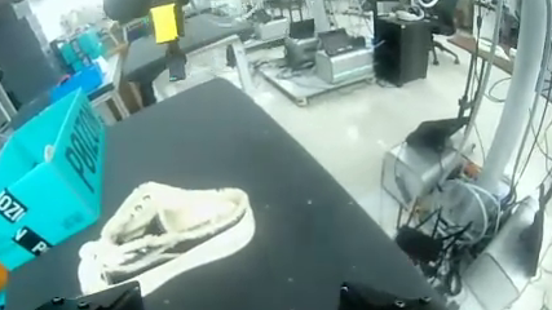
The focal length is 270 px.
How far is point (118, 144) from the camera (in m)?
0.640
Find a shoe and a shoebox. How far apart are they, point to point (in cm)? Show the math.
Shoe: pixel (193, 221), depth: about 37.1 cm
Shoebox: pixel (40, 190), depth: about 37.2 cm
Offset in the image plane: about 27.5 cm
Depth offset = 37.2 - 37.1 = 0.1 cm
Straight-line distance = sqrt(offset in the image plane^2 + depth offset^2) = sqrt(27.5^2 + 0.1^2) = 27.5 cm
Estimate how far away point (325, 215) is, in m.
0.356
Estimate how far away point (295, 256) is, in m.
0.326
